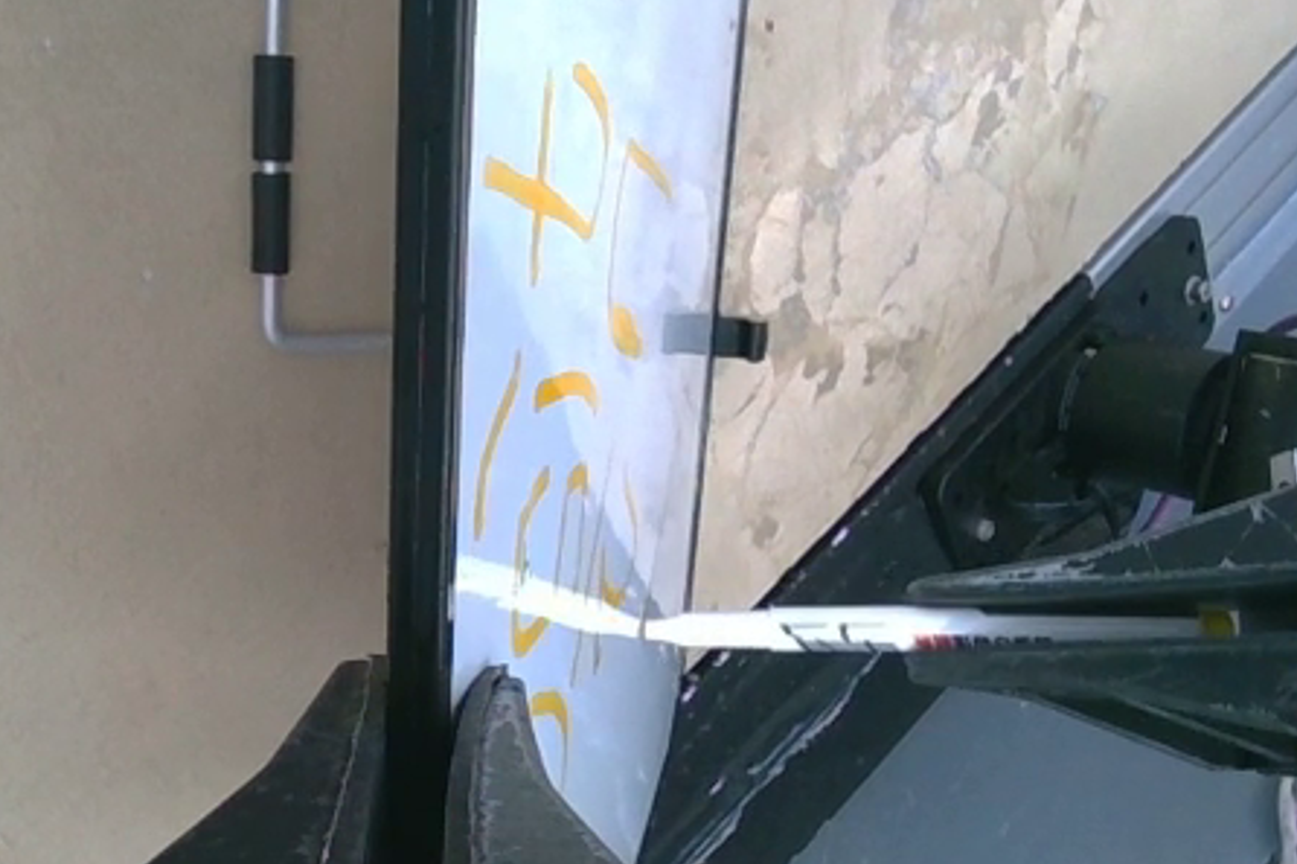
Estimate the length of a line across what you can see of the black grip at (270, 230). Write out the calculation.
True size ~ 2.6 cm
Edges: (270, 173), (270, 274)
Size in the image = 274 - 173 = 101 px
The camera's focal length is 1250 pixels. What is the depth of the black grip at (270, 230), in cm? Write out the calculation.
Depth = focal length * true size / size in the image = 1250 * 2.6 / 101 = 32.2 cm
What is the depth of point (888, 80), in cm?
44.9
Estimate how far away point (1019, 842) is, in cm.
62.9
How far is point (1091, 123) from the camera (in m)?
0.53
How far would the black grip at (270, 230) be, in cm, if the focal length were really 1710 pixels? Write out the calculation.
Depth = focal length * true size / size in the image = 1710 * 2.6 / 101 = 44.0 cm
